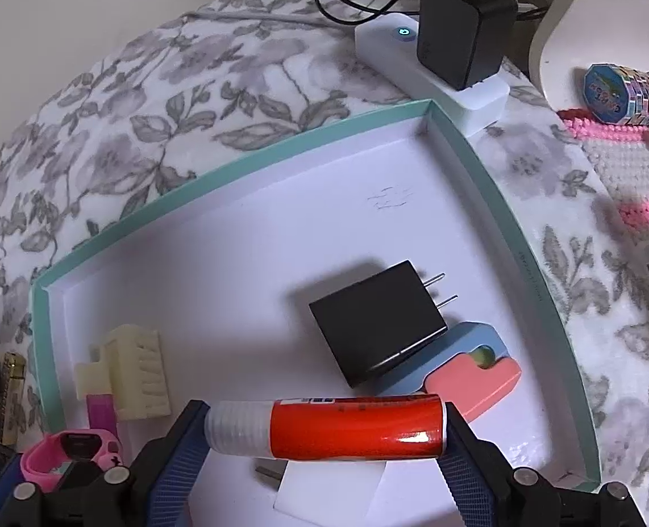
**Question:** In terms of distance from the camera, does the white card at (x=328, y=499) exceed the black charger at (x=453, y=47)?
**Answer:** No.

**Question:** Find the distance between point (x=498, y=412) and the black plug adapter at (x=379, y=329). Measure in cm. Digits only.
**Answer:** 8.1

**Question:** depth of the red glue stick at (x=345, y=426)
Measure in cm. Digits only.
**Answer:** 9.2

